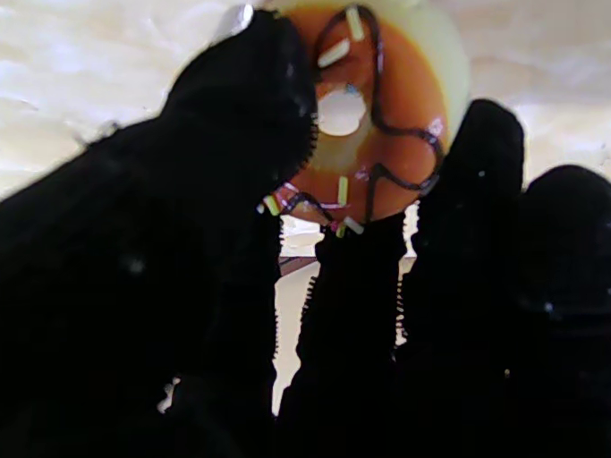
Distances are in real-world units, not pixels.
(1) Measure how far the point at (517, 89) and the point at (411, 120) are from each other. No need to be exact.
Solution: 47 mm
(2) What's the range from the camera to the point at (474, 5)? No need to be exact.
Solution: 97 mm
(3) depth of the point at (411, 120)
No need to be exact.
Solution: 97 mm
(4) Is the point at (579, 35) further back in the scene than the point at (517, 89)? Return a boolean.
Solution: false
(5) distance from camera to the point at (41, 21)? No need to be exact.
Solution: 109 mm
